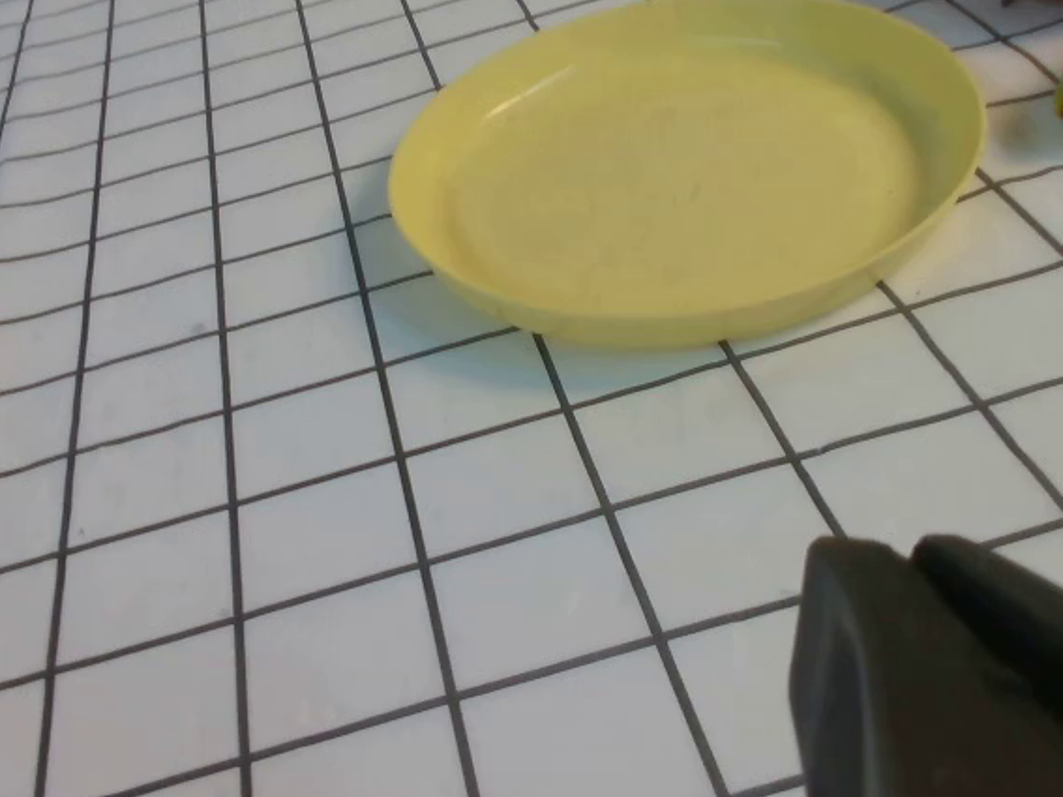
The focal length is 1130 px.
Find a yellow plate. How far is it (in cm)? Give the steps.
Pixel: (694, 169)
Edges: (394, 214), (982, 126)
Span in pixels = √((982 − 394)² + (214 − 126)²) = 595 px
True span ≈ 18.0 cm
Depth = focal length × true span ÷ span in pixels = 1130 × 18.0 ÷ 595 = 34.2 cm
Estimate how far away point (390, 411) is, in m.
0.330
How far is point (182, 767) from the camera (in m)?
0.259
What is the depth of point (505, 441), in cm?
31.1
